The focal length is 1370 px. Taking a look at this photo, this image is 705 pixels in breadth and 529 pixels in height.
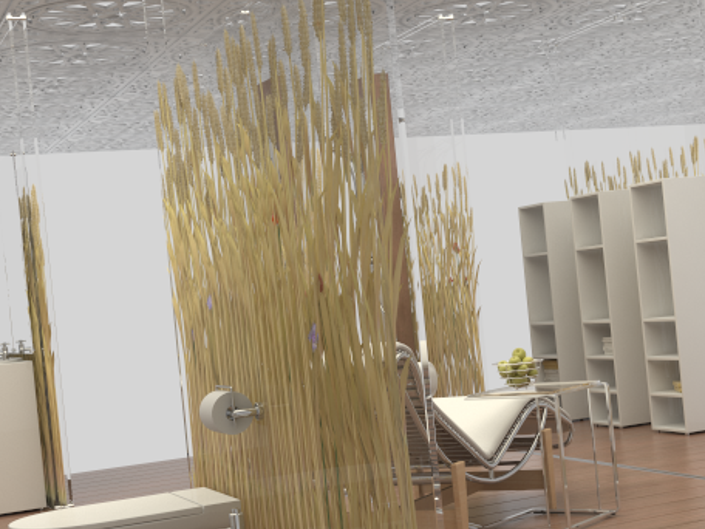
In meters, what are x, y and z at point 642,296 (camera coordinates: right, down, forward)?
(1.72, 0.19, 8.04)

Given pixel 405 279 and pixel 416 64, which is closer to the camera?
pixel 405 279

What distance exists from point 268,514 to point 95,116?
926 centimetres

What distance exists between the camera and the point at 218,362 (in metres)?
4.03

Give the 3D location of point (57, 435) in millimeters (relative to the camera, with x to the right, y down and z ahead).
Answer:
(-1538, 897, 7290)

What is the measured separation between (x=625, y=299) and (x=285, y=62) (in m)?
5.51

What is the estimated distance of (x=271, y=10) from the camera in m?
3.33

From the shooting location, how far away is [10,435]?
24.1 ft

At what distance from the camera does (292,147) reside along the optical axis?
3.26 meters

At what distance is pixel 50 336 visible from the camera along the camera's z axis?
7.30m

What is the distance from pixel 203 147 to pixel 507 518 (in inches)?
89.8

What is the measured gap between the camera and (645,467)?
6.63 m

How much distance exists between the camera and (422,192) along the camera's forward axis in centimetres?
866

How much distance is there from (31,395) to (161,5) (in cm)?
363

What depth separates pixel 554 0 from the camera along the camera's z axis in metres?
9.05

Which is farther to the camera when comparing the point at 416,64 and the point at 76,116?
the point at 76,116

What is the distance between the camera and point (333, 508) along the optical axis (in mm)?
3209

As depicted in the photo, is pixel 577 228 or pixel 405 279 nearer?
pixel 405 279

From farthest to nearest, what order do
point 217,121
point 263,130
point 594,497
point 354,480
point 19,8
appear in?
point 19,8 → point 594,497 → point 217,121 → point 263,130 → point 354,480

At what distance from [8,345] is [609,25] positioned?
4.23m

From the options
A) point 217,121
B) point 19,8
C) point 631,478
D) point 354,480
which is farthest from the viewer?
point 19,8

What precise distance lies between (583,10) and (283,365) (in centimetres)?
655

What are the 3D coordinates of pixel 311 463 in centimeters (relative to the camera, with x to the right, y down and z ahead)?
(-10, 48, 333)
